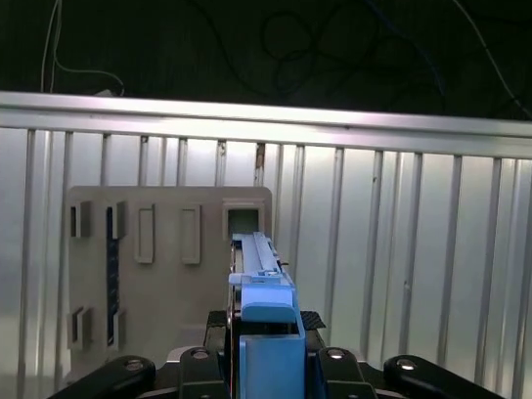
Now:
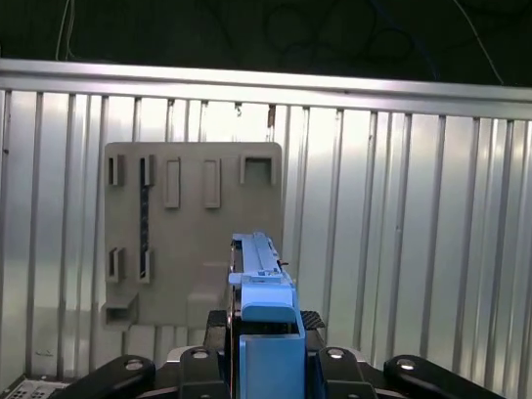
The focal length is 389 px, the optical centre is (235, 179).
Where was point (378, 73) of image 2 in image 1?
[381, 84]
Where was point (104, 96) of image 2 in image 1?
[68, 132]
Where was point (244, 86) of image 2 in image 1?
[229, 121]
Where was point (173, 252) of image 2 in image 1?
[147, 313]
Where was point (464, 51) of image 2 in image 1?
[470, 60]
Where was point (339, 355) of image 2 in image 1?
on the gripper
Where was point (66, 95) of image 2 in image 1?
[24, 131]
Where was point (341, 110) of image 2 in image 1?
[341, 148]
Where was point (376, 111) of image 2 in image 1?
[381, 151]
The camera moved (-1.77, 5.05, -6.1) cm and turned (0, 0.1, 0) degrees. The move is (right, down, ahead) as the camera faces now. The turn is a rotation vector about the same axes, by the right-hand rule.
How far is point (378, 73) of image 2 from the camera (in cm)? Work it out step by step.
In image 1: (381, 84)
Lens distortion: small
Corrected for the turn = (381, 84) rotated by (0, -0.1, 0) degrees = (380, 84)
Shift in y = 84 - 73 = 11 px
Pixels from centre = 84 - 179 = -95 px
Depth = (focal length * move down - pixels from centre * move ahead) / shift = (389 * 5.05 - (-95) * (-6.1)) / 11 = (1964.45 - 579.5) / 11 = 1384.95 / 11 = 125.9 cm
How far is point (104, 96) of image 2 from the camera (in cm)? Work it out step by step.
In image 1: (68, 132)
Lens distortion: small
Corrected for the turn = (68, 132) rotated by (0, -0.1, 0) degrees = (67, 132)
Shift in x = 67 - 104 = -37 px
Pixels from centre = 67 - 235 = -168 px
Depth = (focal length * move right - pixels from centre * move ahead) / shift = (389 * (-1.77) - (-168) * (-6.1)) / (-37) = (-688.53 - 1024.8) / (-37) = -1713.33 / (-37) = 46.3 cm
